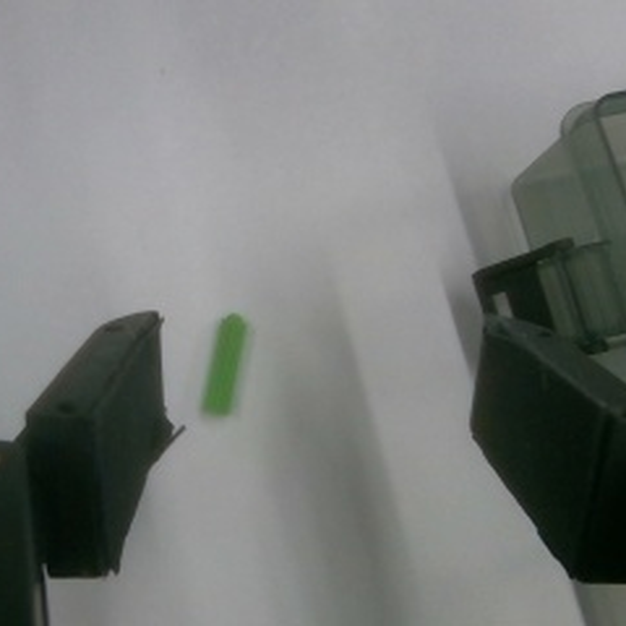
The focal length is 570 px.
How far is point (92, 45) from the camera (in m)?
0.158
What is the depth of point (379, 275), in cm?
15.1
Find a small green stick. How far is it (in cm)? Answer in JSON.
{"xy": [225, 363], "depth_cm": 14.3}
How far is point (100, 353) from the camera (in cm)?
8.4
